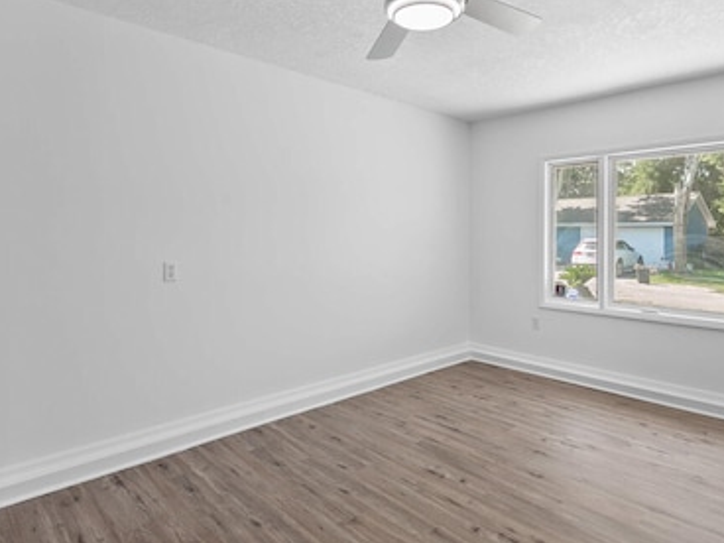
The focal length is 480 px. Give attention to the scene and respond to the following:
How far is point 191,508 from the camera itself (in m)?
2.52

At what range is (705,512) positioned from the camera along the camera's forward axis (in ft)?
7.66

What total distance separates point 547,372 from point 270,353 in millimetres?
2662

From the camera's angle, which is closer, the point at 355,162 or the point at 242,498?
the point at 242,498

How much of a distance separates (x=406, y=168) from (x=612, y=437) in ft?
9.31

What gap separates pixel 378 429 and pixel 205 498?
1.25 metres

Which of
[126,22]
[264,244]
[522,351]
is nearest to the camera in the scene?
[126,22]

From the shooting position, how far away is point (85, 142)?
282 cm

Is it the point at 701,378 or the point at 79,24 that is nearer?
the point at 79,24

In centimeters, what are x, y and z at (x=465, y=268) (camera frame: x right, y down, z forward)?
(117, -4, 528)

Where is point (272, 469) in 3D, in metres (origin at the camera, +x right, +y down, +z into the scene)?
(-0.51, 1.16, 2.92)

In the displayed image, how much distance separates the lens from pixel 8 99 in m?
2.58

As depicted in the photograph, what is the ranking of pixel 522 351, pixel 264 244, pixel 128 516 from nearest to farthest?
pixel 128 516, pixel 264 244, pixel 522 351

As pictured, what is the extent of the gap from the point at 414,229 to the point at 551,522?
2.94 meters

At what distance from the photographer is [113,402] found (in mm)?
2986

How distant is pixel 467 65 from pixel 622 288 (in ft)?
8.12

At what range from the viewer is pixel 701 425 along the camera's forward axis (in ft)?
11.1

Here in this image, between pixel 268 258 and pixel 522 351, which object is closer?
pixel 268 258

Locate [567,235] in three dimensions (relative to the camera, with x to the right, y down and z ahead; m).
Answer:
(2.07, -0.37, 4.70)

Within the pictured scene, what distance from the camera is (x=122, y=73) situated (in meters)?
2.93

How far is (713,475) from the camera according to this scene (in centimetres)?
269

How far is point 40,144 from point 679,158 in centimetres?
458

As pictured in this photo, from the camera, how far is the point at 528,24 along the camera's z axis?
2.01 m
